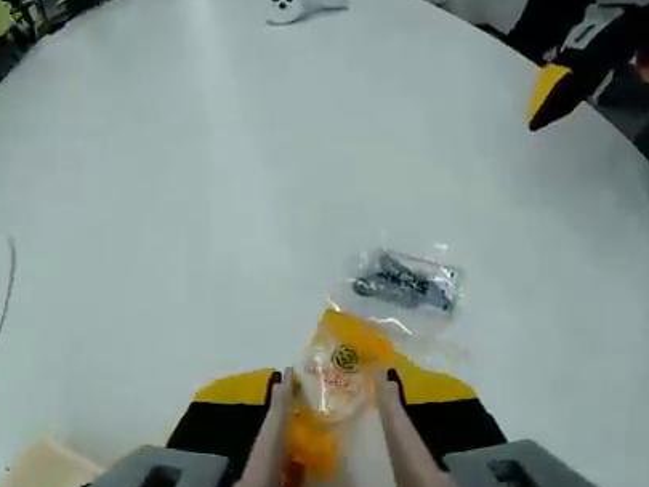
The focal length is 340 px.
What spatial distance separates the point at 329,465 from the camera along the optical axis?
13.0 cm

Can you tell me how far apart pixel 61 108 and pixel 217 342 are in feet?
1.520

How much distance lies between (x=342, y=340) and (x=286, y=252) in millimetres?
68

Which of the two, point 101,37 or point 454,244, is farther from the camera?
point 101,37

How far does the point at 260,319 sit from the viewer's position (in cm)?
17.5

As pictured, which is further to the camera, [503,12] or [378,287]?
[503,12]

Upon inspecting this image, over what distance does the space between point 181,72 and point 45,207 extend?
0.756 feet

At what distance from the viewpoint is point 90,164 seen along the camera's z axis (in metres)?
0.270

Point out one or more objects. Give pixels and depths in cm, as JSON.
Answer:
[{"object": "small white controller", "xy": [292, 5], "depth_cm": 39.6}, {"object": "orange snack packet", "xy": [340, 377], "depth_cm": 14.0}, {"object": "white table", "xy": [205, 136], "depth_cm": 26.8}]

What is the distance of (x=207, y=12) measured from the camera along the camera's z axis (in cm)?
51.3

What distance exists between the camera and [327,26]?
1.291 ft

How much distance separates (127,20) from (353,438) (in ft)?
3.179

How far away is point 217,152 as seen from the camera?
0.835 feet

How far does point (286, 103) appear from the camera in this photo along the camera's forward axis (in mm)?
286

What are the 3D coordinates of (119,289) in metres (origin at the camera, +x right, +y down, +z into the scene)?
(-0.133, 0.032, 0.191)

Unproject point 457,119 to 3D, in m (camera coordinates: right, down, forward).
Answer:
(0.113, -0.103, 0.256)

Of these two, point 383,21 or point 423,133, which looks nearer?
point 423,133

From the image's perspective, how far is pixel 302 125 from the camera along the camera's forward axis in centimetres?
26.4
